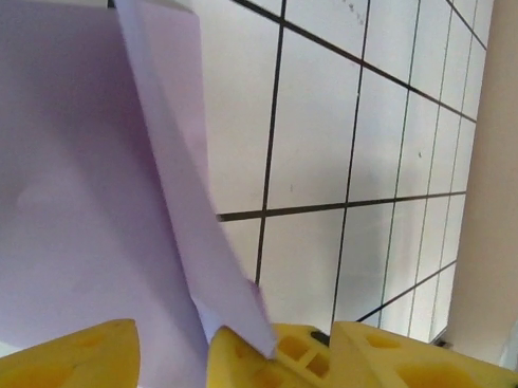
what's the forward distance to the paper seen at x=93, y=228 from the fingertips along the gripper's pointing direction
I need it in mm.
57 mm

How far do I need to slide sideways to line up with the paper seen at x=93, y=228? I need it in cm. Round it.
left by 5 cm

